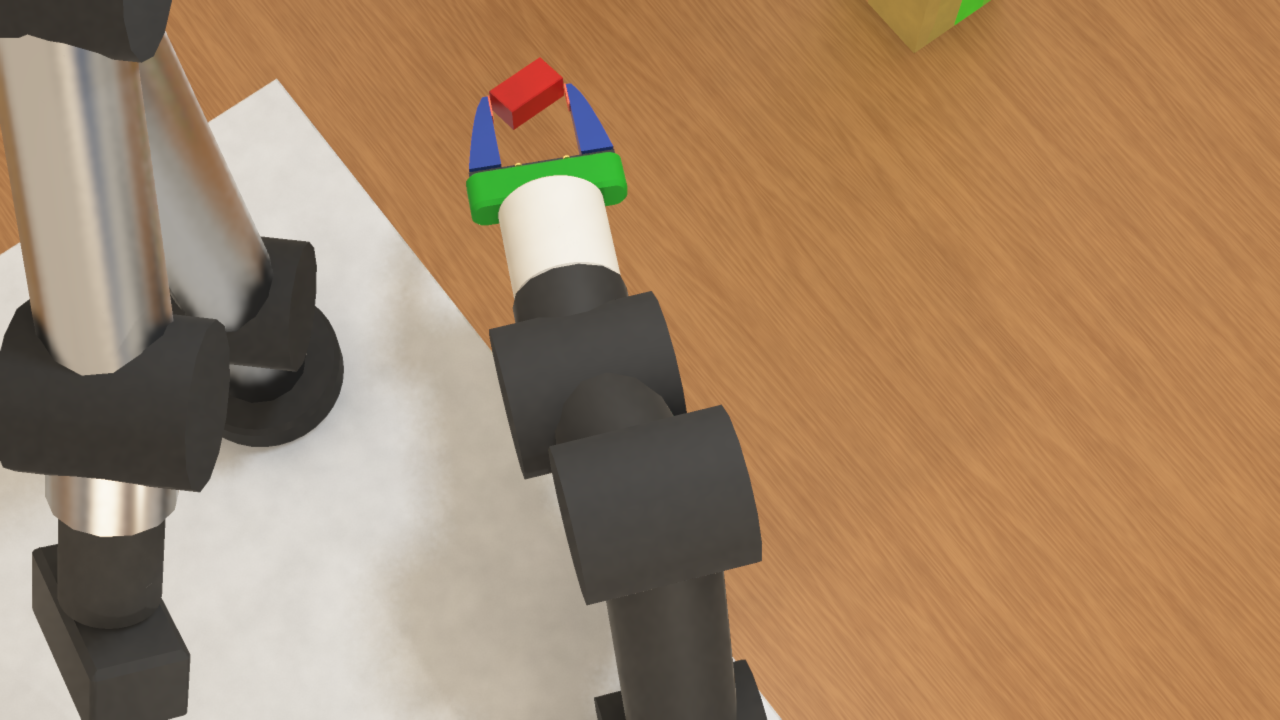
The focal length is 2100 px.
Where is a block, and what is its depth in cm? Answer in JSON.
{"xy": [526, 93], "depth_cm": 148.5}
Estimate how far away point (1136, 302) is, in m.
2.606
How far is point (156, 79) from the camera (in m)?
1.131
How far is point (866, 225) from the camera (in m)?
2.639
